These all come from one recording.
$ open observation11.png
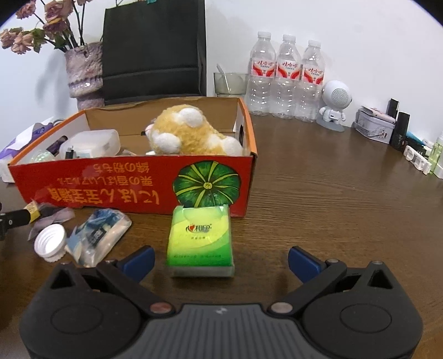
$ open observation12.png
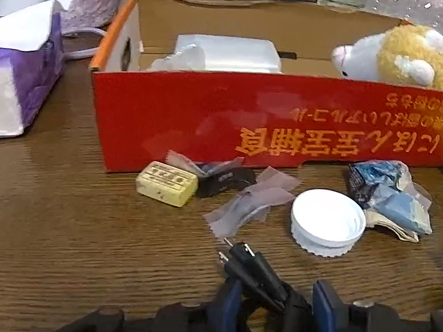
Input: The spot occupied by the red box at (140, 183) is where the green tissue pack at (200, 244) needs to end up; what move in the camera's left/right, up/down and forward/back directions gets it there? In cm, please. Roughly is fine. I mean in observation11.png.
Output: left by 6, up by 5, forward by 2
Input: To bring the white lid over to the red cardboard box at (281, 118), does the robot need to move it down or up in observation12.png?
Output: up
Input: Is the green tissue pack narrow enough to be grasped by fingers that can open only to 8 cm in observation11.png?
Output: yes
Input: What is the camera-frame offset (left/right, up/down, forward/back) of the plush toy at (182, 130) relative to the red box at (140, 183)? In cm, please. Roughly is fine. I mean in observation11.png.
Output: right by 4, up by 5, forward by 0
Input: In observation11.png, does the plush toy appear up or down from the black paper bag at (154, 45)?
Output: down
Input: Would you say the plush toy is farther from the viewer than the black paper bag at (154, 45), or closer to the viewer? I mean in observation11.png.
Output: closer
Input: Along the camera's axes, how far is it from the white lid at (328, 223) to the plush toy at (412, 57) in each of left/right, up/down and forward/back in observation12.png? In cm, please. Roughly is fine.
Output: right by 8, up by 12, forward by 7
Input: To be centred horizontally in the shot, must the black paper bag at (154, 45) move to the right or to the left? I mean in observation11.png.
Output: right
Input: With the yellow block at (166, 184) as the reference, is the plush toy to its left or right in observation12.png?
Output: right
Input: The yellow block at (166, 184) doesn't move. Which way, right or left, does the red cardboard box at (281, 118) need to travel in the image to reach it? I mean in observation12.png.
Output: left
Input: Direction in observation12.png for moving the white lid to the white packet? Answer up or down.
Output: up
